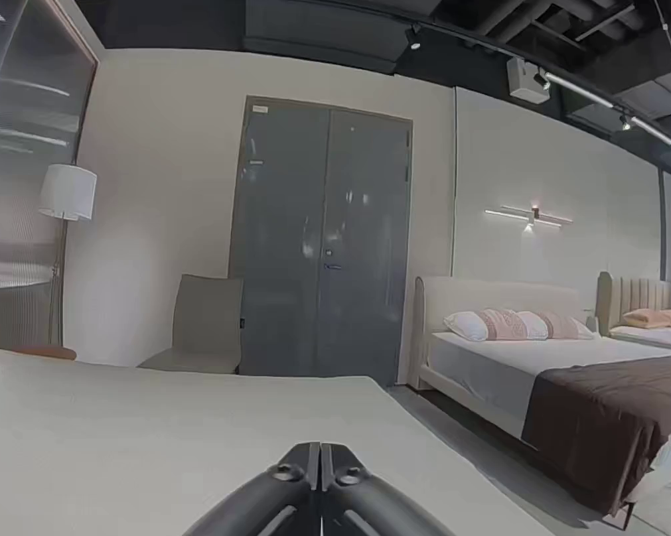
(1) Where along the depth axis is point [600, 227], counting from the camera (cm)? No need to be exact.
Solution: ~367 cm
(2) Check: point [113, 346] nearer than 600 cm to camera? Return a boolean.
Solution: true
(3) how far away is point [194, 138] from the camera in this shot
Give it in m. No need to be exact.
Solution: ~2.80 m
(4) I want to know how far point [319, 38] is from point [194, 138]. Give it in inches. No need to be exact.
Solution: ~52 in
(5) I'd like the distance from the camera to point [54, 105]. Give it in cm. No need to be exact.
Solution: ~210 cm
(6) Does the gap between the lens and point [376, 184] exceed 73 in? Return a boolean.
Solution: true
